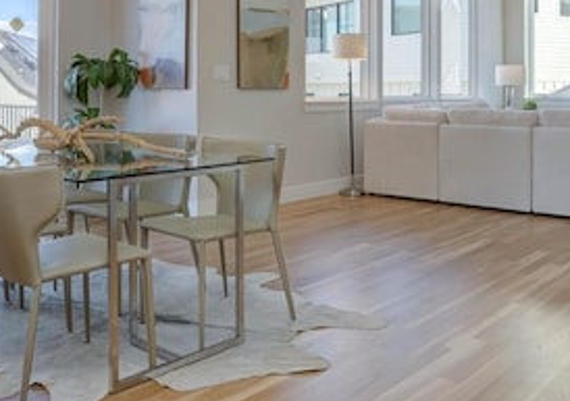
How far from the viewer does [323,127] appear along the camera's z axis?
20.6 ft

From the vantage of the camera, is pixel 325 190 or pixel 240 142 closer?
pixel 240 142

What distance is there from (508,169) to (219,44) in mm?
2654

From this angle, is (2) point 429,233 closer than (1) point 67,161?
No

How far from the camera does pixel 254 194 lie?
3023 mm

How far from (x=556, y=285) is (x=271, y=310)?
1.56 metres

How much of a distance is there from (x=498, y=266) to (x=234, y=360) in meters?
1.92

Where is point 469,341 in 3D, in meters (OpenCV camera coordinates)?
(0.76, 0.57, 2.71)

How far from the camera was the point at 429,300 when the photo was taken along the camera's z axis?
10.6 ft

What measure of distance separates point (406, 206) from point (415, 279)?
7.23 feet

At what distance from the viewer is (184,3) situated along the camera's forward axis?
513cm

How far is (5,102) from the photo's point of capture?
534cm

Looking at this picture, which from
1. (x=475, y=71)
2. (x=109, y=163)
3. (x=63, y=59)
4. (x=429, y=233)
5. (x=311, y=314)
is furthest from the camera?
(x=475, y=71)

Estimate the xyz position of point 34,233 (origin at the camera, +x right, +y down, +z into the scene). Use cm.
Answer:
(-80, 10, 211)

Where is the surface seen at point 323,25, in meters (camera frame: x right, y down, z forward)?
(0.41, -1.85, 6.52)

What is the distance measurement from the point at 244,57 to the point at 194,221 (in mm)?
2849

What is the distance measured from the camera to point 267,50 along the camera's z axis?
18.4 feet

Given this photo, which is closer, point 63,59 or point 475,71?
point 63,59

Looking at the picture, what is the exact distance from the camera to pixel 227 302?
327 centimetres

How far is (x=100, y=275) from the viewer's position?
3.88 meters

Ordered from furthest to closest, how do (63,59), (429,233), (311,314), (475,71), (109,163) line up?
(475,71) → (63,59) → (429,233) → (311,314) → (109,163)

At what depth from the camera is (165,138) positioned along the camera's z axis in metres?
3.39

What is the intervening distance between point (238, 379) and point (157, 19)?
3.80 metres
